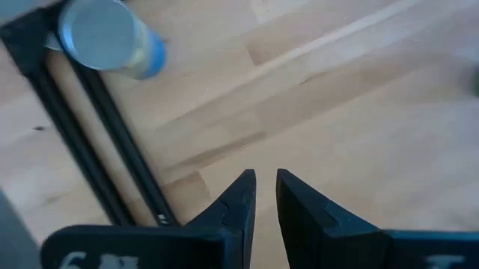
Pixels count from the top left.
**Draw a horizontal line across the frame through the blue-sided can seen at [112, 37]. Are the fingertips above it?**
no

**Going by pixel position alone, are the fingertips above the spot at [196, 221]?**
yes

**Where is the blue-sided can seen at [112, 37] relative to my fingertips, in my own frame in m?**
0.130m to the left, 0.066m up, 0.143m forward

